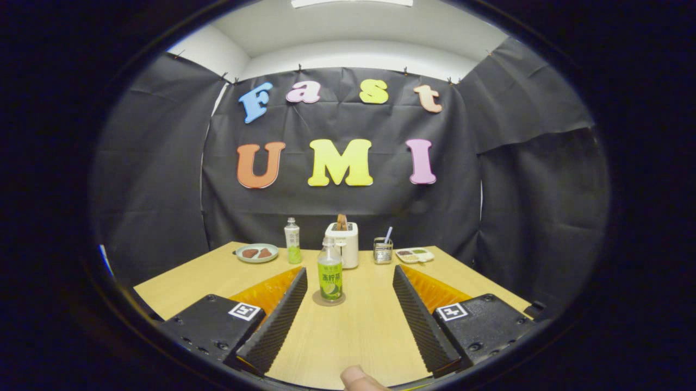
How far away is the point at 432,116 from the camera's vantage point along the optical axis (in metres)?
0.945

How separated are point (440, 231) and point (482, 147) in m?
0.670

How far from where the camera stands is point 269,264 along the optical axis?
1.985 ft

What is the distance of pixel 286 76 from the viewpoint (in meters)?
0.908

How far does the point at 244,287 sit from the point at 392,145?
1.033 meters

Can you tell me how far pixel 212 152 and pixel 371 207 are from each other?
3.634ft

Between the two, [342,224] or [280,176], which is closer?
[342,224]

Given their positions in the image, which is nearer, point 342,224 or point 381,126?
point 342,224

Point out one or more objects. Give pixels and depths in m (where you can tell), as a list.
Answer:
- plate [257, 253]: 0.671 m
- round coaster [322, 302]: 0.393 m
- white toaster [345, 244]: 0.609 m
- shallow tray [415, 256]: 0.698 m
- table [196, 277]
- small wire holder [383, 250]

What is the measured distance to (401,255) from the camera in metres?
0.718

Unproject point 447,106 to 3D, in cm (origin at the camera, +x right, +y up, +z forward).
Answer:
(66.1, 74.5, 92.7)

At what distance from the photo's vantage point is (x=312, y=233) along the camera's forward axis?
892 mm

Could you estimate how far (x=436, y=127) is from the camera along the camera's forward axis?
923 mm

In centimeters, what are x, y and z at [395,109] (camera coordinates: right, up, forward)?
(27.1, 65.5, 95.4)

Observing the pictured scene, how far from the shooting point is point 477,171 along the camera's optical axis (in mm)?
903

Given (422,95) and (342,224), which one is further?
(422,95)

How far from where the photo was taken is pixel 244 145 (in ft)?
2.892

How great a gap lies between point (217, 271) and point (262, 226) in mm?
450
